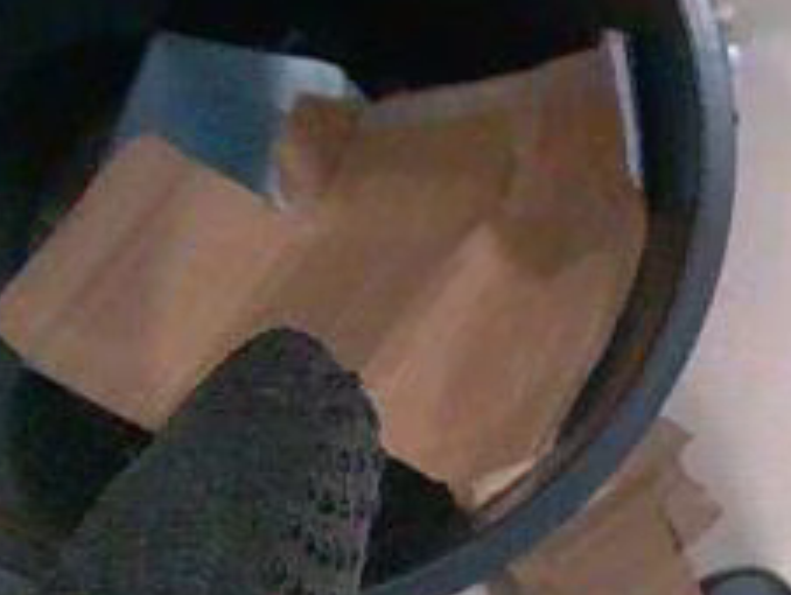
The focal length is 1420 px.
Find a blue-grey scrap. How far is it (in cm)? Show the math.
Pixel: (211, 117)
Edges: (218, 173), (255, 49)
Span in the image = √((255 - 218)² + (173 - 49)²) = 129 px
Actual span ≈ 5.2 cm
Distance from the camera = focal length · actual span / span in the image = 1420 · 5.2 / 129 = 57.2 cm
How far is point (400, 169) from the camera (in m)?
0.503
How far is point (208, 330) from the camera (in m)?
0.497
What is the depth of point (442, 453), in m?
0.414
